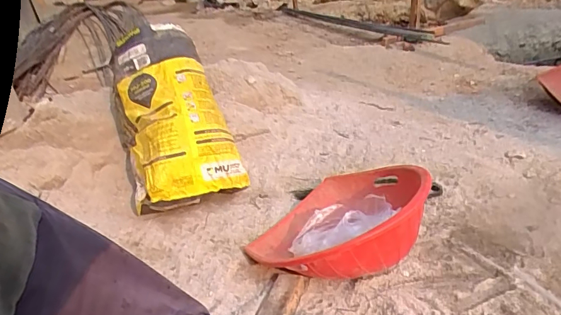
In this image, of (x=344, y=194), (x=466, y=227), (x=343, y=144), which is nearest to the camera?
(x=466, y=227)

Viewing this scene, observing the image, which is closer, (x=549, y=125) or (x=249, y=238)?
(x=249, y=238)

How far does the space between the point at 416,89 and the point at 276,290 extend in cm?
171.9

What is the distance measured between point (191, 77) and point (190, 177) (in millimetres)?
370

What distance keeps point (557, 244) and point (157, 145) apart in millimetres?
1112

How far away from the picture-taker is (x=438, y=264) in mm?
1005

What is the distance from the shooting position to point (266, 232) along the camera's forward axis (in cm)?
122.4

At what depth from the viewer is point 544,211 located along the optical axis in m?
1.148

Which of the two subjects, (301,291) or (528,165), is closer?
(301,291)

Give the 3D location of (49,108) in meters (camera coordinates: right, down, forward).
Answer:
(-0.868, -0.186, 1.631)

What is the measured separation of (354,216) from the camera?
1.089m

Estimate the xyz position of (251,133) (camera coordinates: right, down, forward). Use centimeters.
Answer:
(-12.1, -10.0, 178.9)

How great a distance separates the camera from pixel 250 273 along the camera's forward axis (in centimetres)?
109.0

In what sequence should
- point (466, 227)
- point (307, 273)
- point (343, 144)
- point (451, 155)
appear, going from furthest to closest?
point (343, 144), point (451, 155), point (466, 227), point (307, 273)

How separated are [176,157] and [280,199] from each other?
0.351 m

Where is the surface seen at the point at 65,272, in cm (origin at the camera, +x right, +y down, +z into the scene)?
(-13.7, 7.3, 27.7)

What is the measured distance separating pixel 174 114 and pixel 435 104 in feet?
4.190

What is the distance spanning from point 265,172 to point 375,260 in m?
0.726

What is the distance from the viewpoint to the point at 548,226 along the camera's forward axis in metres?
1.088

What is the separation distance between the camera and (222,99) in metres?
1.905

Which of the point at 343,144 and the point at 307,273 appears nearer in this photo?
the point at 307,273

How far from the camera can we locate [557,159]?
1.413 m

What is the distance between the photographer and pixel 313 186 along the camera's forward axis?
1.412 m
